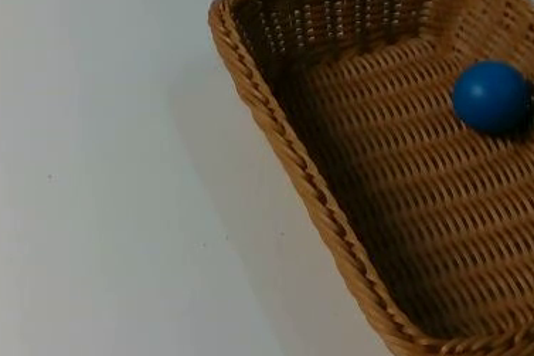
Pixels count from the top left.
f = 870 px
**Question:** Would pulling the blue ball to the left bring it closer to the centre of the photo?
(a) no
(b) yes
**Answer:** (b)

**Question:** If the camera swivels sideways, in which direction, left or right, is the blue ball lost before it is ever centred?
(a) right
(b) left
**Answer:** (b)

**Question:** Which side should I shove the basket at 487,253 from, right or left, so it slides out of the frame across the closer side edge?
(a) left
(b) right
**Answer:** (a)

